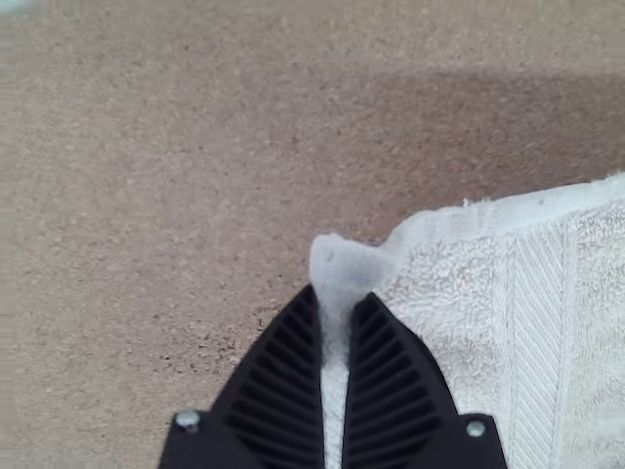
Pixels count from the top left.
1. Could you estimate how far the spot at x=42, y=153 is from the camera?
About 14.0 centimeters.
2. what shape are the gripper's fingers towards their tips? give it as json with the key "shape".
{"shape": "tapered"}
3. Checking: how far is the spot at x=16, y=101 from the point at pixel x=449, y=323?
About 14.8 centimeters.
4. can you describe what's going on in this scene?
a black two-fingered gripper is pinching the corner of a white terry towel. the towel lies on a plain brown speckled surface and runs off the right side of the view. there's a soft shadow on the surface above it.
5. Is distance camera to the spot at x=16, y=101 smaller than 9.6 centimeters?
No.
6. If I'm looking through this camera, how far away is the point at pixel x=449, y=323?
About 14.0 centimeters.
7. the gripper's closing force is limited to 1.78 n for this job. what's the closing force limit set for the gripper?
1.78 n
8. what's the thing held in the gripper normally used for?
drying or wiping things
